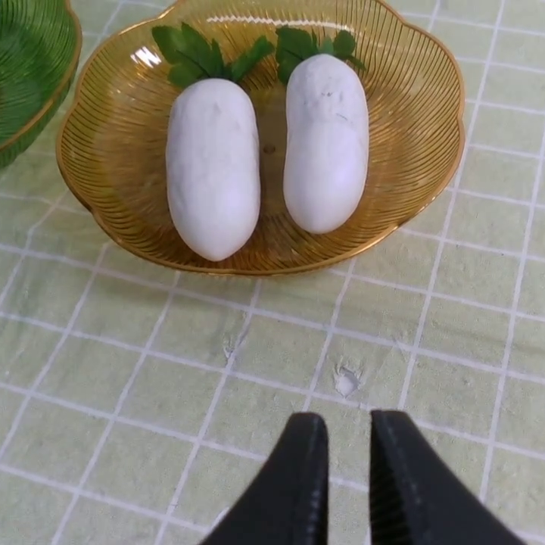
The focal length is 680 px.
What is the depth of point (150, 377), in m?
0.371
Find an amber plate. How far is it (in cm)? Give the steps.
Pixel: (116, 123)
Edges: (58, 138), (463, 138)
Span in pixels = 463 - 58 = 405 px
True span: about 24.4 cm
Distance from the camera = focal length * true span / span in pixels = 680 * 24.4 / 405 = 41.0 cm
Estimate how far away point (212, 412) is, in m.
0.359
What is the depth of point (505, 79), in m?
0.482
